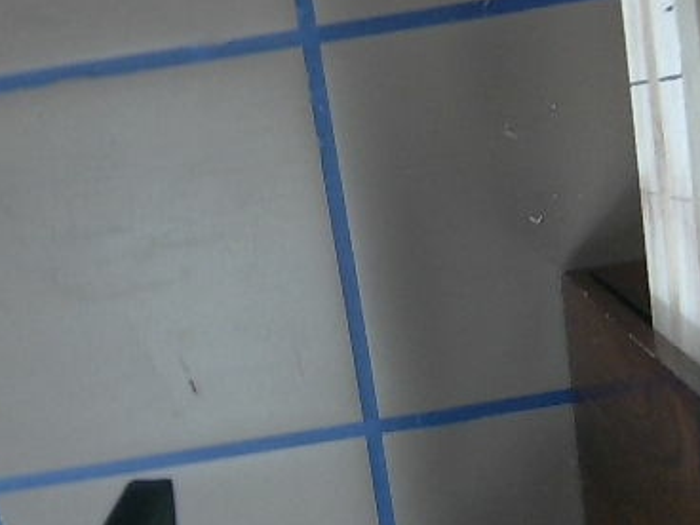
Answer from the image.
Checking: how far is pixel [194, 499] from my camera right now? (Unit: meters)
Maybe 0.548 meters.
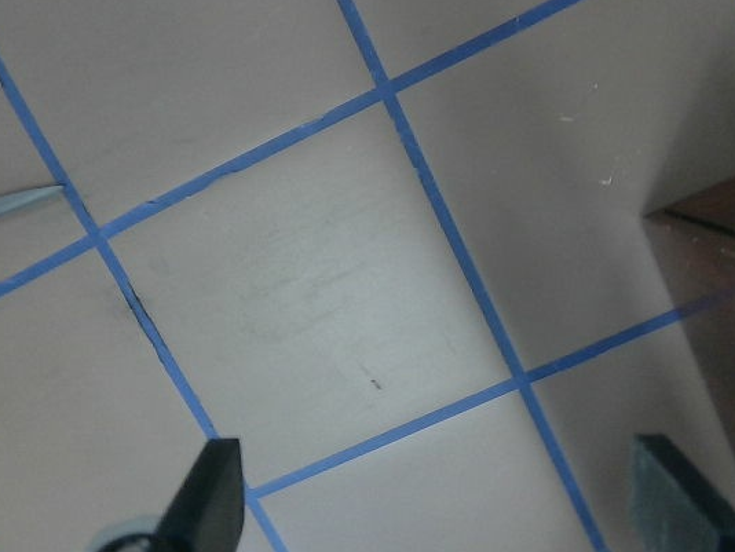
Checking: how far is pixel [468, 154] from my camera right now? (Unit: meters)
Maybe 0.453 meters.
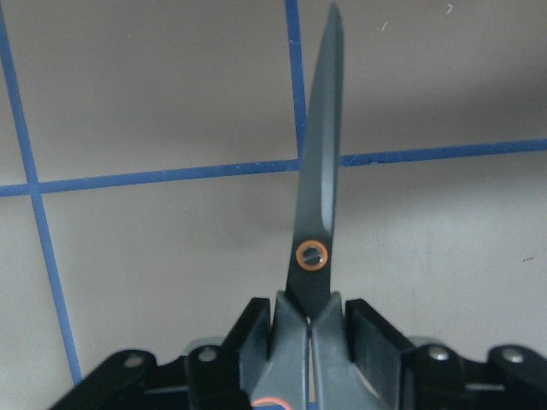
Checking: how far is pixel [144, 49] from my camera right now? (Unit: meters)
Maybe 0.329 meters.
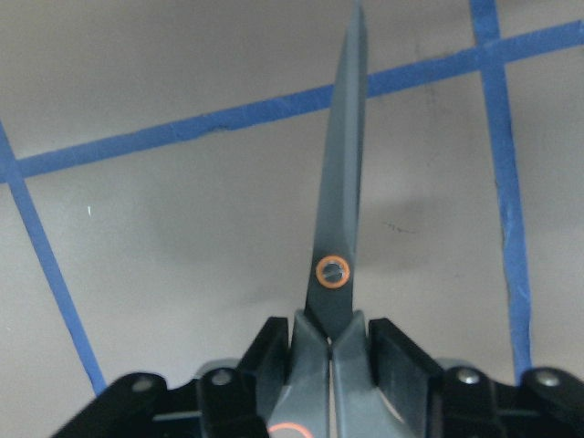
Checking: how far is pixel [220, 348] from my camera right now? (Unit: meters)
Maybe 0.240 meters.
